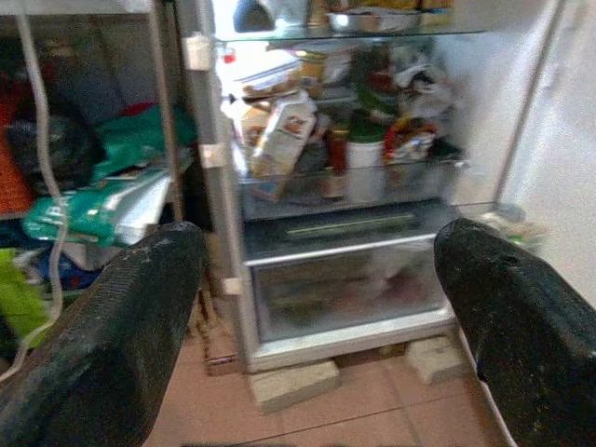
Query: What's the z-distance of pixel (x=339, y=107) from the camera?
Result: 30.5 inches
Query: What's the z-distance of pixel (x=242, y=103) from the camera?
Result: 28.2 inches
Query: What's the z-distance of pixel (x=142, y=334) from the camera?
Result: 2.6 inches
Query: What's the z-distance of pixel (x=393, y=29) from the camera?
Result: 24.8 inches
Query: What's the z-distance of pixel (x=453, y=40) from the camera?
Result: 30.4 inches
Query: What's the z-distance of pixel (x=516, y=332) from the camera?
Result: 2.7 inches
